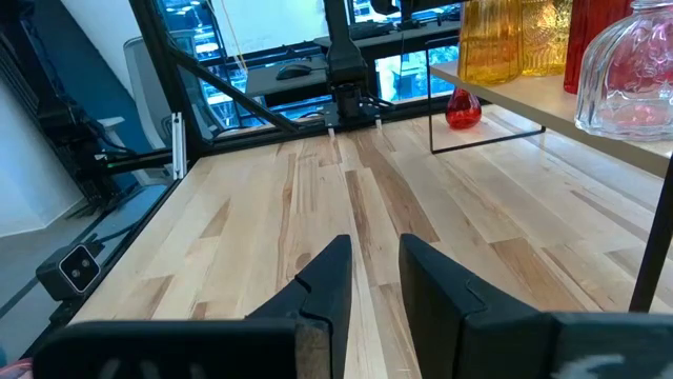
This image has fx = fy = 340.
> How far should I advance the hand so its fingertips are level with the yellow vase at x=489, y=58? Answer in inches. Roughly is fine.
Estimated 11 in.
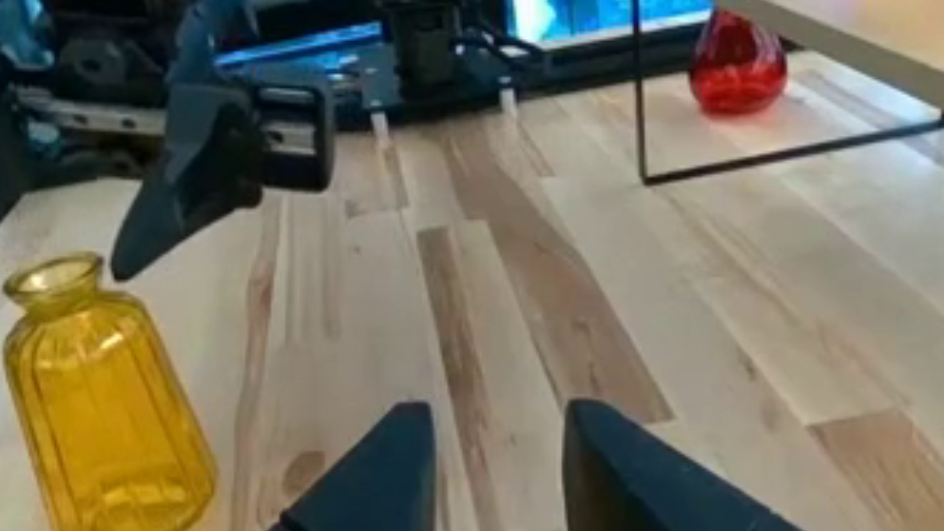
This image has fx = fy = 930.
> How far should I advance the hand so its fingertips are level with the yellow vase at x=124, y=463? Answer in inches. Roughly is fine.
Estimated 8 in.
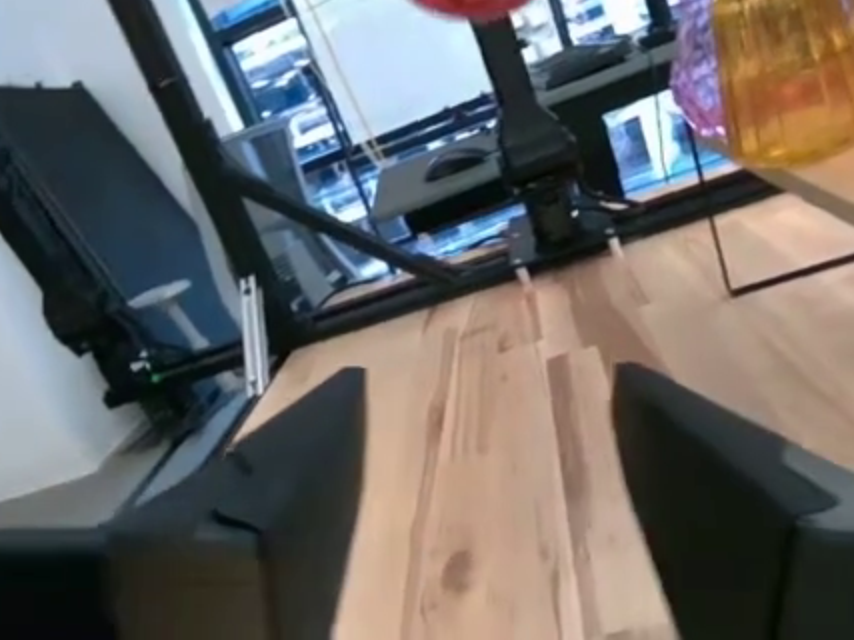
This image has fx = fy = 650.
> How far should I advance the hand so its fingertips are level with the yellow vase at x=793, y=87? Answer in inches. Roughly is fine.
Estimated 9 in.
